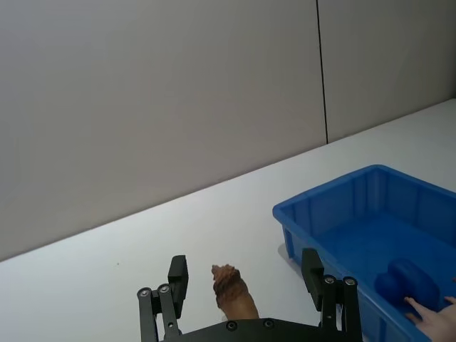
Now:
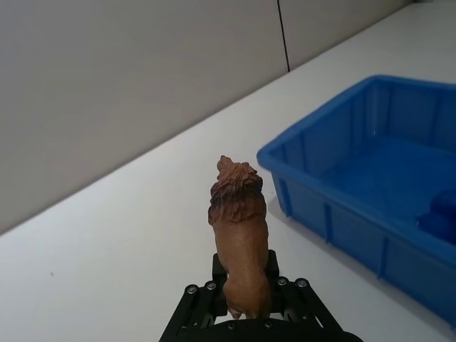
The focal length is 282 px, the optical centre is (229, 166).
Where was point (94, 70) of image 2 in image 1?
[174, 127]
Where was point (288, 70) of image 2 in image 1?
[327, 142]
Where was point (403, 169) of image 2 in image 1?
[388, 241]
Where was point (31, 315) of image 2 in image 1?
[103, 287]
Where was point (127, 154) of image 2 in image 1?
[183, 189]
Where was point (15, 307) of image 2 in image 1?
[93, 280]
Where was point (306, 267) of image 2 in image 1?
[293, 296]
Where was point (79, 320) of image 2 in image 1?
[132, 297]
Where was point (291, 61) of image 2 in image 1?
[331, 134]
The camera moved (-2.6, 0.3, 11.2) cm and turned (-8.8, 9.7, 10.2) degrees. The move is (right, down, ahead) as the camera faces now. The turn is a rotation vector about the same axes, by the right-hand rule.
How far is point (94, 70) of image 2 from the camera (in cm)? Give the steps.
In image 1: (174, 127)
Lens distortion: small
Without the rotation = (174, 127) rotated by (8.8, -9.7, -10.2) degrees = (109, 94)
Shift in y = 94 - 70 = 24 px
Pixels from centre = 94 - 166 = -72 px
Depth = (focal length * move down - pixels from centre * move ahead) / shift = (282 * 0.3 - (-72) * 11.2) / 24 = (84.6 - (-806.4)) / 24 = 891 / 24 = 37.1 cm
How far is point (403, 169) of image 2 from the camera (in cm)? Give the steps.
In image 1: (388, 241)
Lens distortion: small
Without the rotation = (388, 241) rotated by (8.8, -9.7, -10.2) degrees = (334, 170)
Shift in x = 334 - 403 = -69 px
Pixels from centre = 334 - 229 = 105 px
Depth = (focal length * move right - pixels from centre * move ahead) / shift = (282 * (-2.6) - 105 * 11.2) / (-69) = (-733.2 - 1176) / (-69) = -1909.2 / (-69) = 27.7 cm
